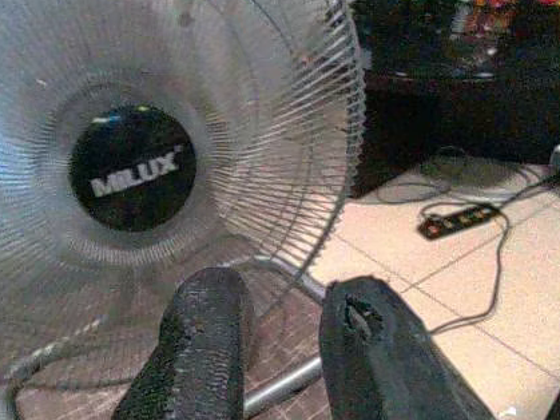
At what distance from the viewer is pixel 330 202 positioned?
447mm

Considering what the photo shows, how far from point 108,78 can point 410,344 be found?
0.274m

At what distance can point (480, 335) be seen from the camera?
0.996 m

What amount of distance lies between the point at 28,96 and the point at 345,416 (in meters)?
0.268

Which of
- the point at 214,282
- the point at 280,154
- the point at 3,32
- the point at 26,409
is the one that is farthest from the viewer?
the point at 26,409

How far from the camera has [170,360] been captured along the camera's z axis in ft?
0.220

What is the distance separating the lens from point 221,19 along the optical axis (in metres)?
0.338

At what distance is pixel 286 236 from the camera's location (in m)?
0.455

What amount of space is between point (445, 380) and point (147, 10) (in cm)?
29.4

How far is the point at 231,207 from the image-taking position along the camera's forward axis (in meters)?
0.402

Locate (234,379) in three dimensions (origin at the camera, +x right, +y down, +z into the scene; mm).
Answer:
(-6, 21, 67)

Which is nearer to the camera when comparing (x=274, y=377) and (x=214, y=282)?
(x=214, y=282)

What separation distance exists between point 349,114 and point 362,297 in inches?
13.25

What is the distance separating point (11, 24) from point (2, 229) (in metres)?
0.111

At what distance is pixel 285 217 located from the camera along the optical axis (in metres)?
0.438

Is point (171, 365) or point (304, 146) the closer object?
point (171, 365)

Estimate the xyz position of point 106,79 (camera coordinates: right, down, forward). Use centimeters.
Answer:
(-9.8, -7.3, 30.3)

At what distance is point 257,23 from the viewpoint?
35.1cm

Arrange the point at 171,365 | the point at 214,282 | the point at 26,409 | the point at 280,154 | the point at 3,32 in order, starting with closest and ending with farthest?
the point at 171,365 → the point at 214,282 → the point at 3,32 → the point at 280,154 → the point at 26,409

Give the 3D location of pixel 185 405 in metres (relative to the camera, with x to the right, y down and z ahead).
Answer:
(-0.011, 0.022, 0.060)

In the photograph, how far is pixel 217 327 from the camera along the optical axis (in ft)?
0.242

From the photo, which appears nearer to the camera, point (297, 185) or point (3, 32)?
point (3, 32)
